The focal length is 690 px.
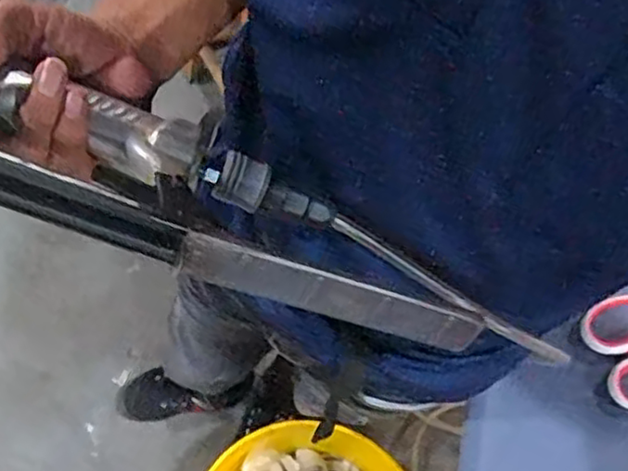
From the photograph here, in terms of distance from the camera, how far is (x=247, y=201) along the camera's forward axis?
0.38 m

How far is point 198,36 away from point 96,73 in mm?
72

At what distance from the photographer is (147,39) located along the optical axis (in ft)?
1.29

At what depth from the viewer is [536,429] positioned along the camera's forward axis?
0.59 metres

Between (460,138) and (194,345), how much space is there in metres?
0.49

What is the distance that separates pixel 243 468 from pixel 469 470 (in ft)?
1.50

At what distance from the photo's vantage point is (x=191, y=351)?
0.77 metres

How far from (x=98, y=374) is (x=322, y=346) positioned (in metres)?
0.90

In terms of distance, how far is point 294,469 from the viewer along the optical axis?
1.06m

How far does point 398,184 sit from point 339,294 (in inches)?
2.68

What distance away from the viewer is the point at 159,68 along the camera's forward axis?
1.324 ft

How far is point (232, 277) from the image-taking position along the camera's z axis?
0.34 meters

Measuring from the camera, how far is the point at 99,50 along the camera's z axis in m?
0.38

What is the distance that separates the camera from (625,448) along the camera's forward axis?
0.58 m

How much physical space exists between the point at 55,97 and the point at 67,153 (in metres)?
0.03

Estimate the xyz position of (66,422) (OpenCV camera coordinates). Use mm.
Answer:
(-470, 354, 1245)

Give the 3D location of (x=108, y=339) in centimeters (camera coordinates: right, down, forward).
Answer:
(-40.8, 20.7, 132.4)

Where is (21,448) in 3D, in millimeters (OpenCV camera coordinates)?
(-541, 394, 1205)
